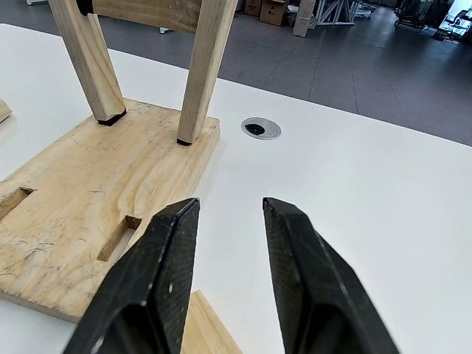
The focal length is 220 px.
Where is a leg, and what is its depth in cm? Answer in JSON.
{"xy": [81, 31], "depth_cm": 19.2}
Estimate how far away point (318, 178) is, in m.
0.263
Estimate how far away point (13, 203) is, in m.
0.165
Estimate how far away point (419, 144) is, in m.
0.341
